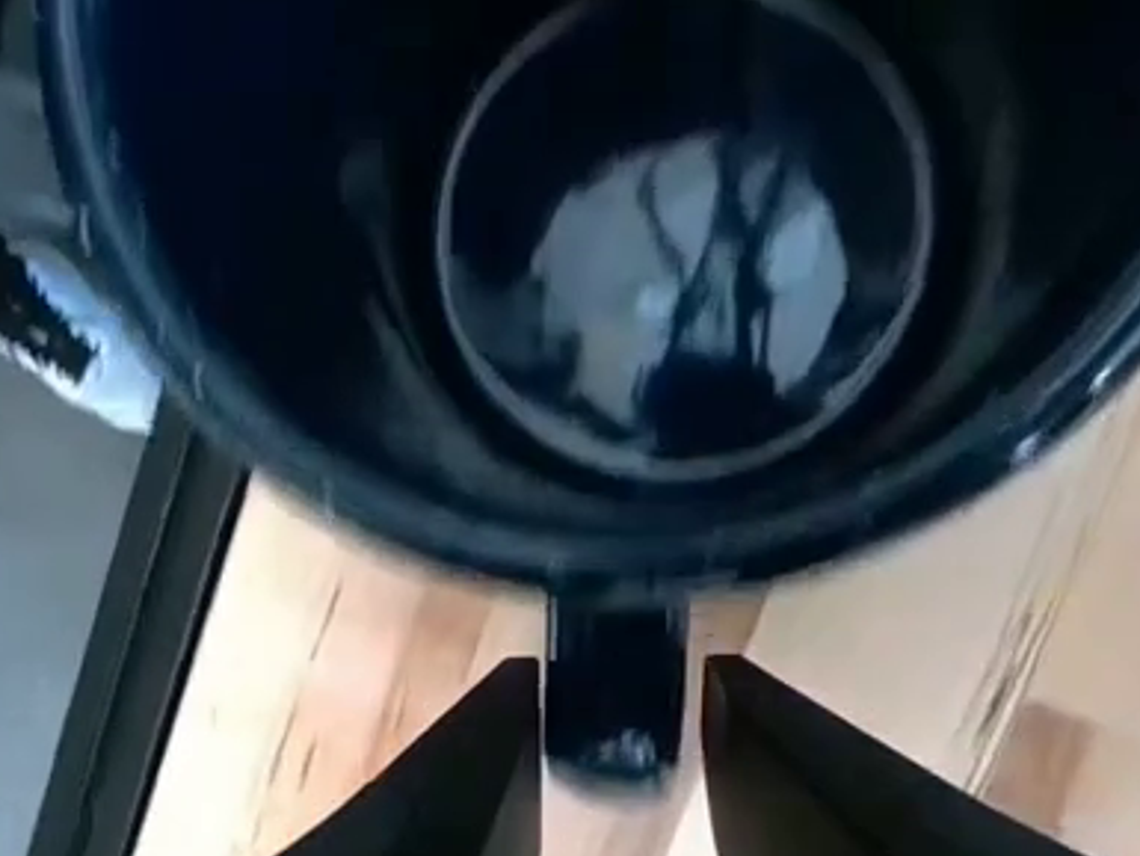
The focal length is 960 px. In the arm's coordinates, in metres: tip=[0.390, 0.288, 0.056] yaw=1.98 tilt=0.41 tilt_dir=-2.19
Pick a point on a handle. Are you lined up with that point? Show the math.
Handle: at (620, 647)
Where the gripper would land: (632, 697)
Offset right in the picture ≈ -0.001 m
Offset up in the picture ≈ 0.006 m
Picture right, in the arm's axes = (cos(yaw), sin(yaw)) = (cos(1.98), sin(1.98)) = (-0.398, 0.917)
Picture up, in the arm's axes = (-sin(yaw), cos(yaw)) = (-0.917, -0.398)
Move = offset right * picture right + offset up * picture up = -0.001 * (-0.398, 0.917) + 0.006 * (-0.917, -0.398) = (-0.005, -0.003) m
New position = tip + move = (0.390, 0.288) + (-0.005, -0.003) = (0.385, 0.285) m
Distance to move = sqrt((-0.005)^2 + (-0.003)^2) = 0.006 m
Lined up (within 0.02 m)? 0.006 < 0.02, so yes
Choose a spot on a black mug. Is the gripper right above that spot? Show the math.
Black mug: at (638, 282)
Where the gripper would land: (632, 697)
Offset right in the picture ≈ -0.004 m
Offset up in the picture ≈ 0.056 m
Picture right, in the arm's axes = (cos(yaw), sin(yaw)) = (cos(1.98), sin(1.98)) = (-0.398, 0.917)
Picture up, in the arm's axes = (-sin(yaw), cos(yaw)) = (-0.917, -0.398)
Move = offset right * picture right + offset up * picture up = -0.004 * (-0.398, 0.917) + 0.056 * (-0.917, -0.398) = (-0.050, -0.026) m
New position = tip + move = (0.390, 0.288) + (-0.050, -0.026) = (0.340, 0.262) m
Distance to move = sqrt((-0.050)^2 + (-0.026)^2) = 0.056 m
Lined up (within 0.02 m)? 0.056 >= 0.02, so no
